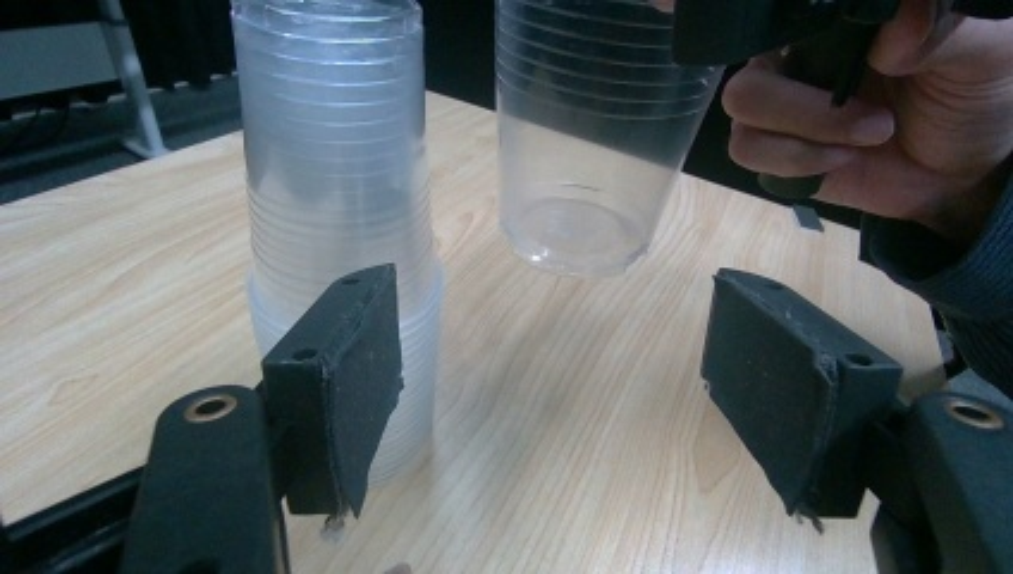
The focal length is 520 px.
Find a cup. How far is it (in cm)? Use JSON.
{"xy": [600, 104], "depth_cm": 12.4}
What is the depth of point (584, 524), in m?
0.225
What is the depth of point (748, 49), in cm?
9.8
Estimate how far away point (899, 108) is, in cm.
18.6
